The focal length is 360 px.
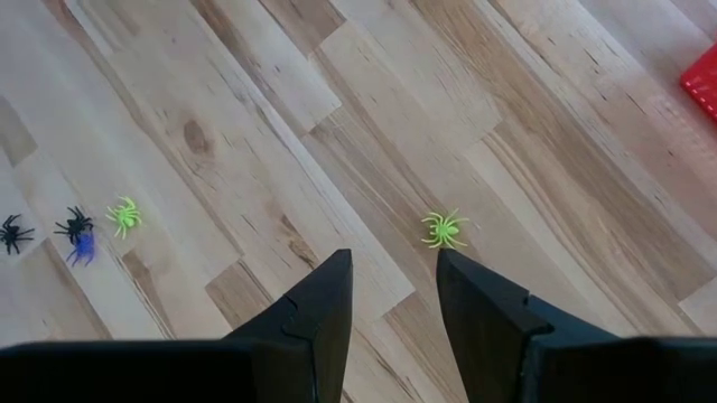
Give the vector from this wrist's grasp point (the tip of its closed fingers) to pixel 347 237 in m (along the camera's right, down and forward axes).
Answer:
(-0.023, 0.008, 0.166)

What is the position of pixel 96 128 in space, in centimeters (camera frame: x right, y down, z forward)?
(-22.8, -6.3, 30.8)

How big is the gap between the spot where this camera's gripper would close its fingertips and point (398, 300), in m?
0.168

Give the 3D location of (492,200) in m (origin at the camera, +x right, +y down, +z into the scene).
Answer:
(0.093, -0.001, 0.263)

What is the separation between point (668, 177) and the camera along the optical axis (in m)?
0.248

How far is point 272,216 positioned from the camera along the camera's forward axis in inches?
11.16

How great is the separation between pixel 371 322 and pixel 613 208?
0.189 metres

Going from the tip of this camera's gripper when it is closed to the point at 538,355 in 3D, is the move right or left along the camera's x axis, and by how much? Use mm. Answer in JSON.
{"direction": "right", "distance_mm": 16}

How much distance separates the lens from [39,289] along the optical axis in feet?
1.006

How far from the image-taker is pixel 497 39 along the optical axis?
0.269 meters

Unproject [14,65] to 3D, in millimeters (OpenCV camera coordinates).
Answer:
(-312, -122, 322)

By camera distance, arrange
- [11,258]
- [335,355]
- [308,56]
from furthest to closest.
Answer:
[11,258] → [308,56] → [335,355]

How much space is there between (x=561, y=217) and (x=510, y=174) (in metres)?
0.047

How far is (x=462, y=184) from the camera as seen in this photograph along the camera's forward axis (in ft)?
0.873

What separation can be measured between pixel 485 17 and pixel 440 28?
34 millimetres

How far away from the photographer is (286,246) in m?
0.281

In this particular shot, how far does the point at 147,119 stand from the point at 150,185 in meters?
0.056

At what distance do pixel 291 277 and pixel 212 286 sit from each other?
6.6 centimetres

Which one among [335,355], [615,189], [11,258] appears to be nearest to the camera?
[335,355]

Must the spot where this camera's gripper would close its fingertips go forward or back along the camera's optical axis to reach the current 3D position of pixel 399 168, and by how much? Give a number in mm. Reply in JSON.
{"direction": "forward", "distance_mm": 164}

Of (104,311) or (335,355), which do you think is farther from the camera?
(104,311)

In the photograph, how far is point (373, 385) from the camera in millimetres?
266

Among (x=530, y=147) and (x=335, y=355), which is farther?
(x=530, y=147)

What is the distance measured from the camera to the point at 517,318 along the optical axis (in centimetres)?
6.5

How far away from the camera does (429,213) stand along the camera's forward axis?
26.8cm

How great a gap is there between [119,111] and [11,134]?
10.6cm

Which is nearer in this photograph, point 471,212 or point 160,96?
point 471,212
